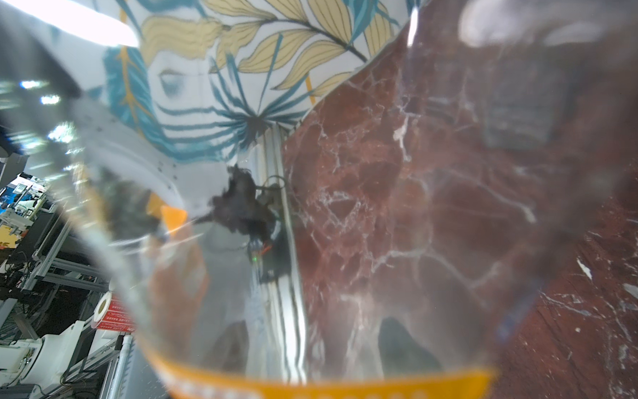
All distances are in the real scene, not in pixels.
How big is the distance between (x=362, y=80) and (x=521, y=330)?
0.455 metres

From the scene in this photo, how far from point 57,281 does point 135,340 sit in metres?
1.661

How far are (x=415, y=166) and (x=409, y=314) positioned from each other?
0.603 feet

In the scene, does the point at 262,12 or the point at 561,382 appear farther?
the point at 262,12

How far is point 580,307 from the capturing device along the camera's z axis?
209mm

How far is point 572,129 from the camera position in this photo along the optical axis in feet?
0.858

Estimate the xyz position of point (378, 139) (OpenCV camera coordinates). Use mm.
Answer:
(100, -95, 415)

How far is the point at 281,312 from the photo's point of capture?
1.245ft

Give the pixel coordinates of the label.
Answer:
[329, 391]

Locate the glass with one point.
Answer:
(347,203)

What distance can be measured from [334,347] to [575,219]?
0.279 m

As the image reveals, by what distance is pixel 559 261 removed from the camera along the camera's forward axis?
0.744 feet

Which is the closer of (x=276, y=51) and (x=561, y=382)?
(x=561, y=382)

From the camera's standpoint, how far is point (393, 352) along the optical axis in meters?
0.272

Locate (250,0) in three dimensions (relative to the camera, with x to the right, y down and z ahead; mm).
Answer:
(-135, -364, 465)

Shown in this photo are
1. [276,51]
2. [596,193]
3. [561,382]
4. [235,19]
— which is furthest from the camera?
[276,51]

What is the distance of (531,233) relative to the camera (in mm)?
246

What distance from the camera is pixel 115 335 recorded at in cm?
64.0

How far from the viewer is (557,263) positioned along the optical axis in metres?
0.227
